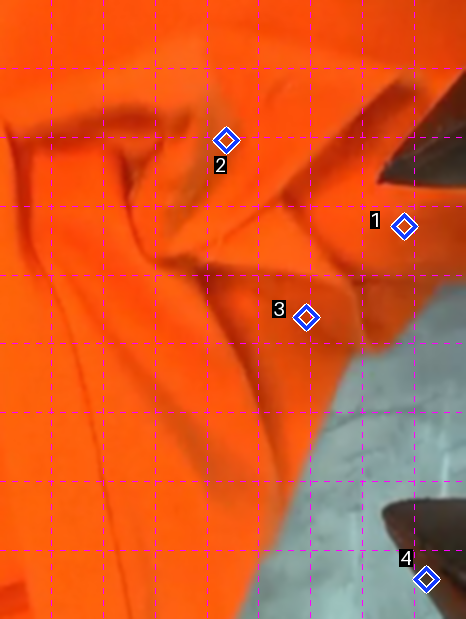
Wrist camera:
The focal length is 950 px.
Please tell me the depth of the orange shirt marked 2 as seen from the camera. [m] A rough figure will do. 0.16 metres
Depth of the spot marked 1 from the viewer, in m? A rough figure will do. 0.19 metres
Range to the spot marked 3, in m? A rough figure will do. 0.19 metres
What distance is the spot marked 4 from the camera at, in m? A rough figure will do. 0.12 metres
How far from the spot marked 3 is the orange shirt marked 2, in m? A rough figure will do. 0.04 metres
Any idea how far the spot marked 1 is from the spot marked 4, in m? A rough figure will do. 0.08 metres
